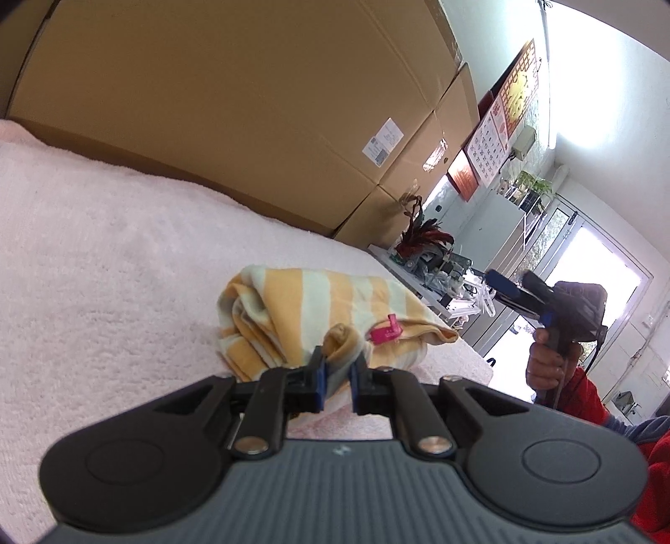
Which is at a greater distance from the camera, pixel (x=492, y=58) or pixel (x=127, y=442)?
pixel (x=492, y=58)
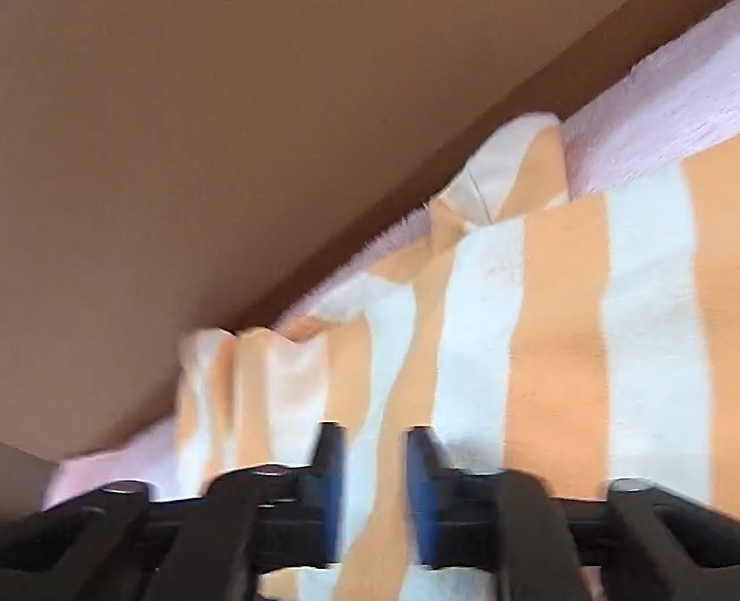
Which is at a greater distance from the camera, pixel (x=540, y=427) or pixel (x=102, y=543)?
pixel (x=540, y=427)
